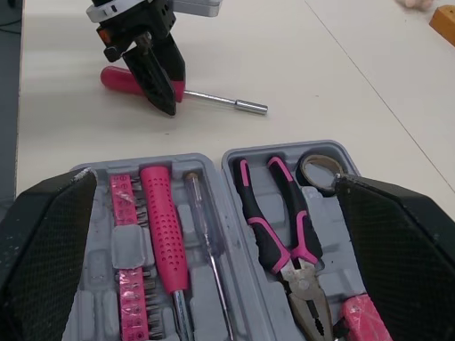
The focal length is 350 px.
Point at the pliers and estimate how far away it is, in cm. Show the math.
Pixel: (294, 265)
Endpoints: (261, 264), (319, 244)
Apparent size = √((319 − 261)² + (264 − 244)²) = 61 px
Actual size ≈ 4.8 cm
Distance from the camera = focal length × actual size ÷ apparent size = 350 × 4.8 ÷ 61 = 27.5 cm
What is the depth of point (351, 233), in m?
0.094
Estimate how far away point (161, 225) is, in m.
0.258
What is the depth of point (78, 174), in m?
0.091
